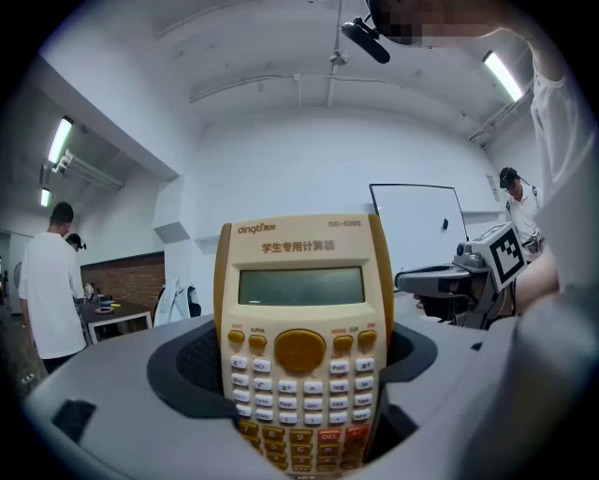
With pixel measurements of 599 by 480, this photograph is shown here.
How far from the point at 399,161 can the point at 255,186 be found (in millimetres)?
1571

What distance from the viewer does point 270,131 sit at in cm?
137.3

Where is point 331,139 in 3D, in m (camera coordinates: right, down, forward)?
(0.357, -1.091, 1.323)

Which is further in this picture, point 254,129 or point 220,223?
point 254,129

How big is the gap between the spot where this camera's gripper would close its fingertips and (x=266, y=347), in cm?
5.2

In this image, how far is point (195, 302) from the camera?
36.36 inches

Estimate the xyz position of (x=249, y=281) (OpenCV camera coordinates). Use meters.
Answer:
(-0.030, 0.026, 0.082)

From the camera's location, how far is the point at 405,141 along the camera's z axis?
1311 mm

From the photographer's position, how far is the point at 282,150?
1.32 meters

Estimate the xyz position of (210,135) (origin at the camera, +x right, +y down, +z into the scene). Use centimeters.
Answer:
(-116.8, -137.2, 142.4)

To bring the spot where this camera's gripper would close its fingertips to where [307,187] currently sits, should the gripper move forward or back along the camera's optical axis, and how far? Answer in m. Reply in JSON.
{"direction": "forward", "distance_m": 1.122}

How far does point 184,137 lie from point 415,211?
2.46 metres

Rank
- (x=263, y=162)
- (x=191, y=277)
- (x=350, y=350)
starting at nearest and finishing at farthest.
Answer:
1. (x=350, y=350)
2. (x=191, y=277)
3. (x=263, y=162)

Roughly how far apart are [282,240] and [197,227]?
4.962ft

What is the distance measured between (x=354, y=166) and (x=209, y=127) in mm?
1985

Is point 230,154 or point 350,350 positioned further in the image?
point 230,154

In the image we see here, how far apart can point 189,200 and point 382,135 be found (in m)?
2.28

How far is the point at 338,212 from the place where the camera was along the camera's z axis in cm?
118.7

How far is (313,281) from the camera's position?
0.08 metres

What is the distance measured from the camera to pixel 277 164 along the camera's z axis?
4.223ft

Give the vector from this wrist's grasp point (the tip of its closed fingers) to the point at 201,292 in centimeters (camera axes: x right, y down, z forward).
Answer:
(-97.5, 47.8, 108.4)

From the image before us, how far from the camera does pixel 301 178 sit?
125.0 cm

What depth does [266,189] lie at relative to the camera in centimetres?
124.6

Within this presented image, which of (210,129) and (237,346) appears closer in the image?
(237,346)

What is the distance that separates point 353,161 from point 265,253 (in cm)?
153.1

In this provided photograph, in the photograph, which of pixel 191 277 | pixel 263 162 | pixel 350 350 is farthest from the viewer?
pixel 263 162

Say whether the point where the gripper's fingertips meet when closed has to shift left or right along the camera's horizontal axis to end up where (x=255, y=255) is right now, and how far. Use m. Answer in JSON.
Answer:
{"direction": "left", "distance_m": 0.035}
